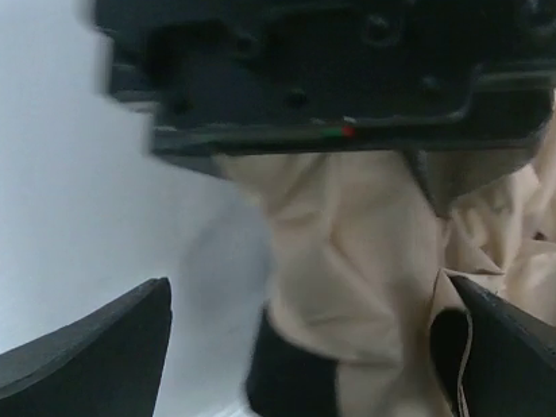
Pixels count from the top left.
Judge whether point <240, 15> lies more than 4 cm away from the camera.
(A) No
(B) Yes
B
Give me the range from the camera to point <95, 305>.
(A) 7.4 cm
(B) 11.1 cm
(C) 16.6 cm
C
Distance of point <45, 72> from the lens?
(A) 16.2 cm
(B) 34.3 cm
A
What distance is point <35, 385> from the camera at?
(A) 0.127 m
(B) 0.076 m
B
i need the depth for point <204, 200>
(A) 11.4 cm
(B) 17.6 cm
B
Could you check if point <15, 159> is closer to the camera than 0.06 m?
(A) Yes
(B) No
B
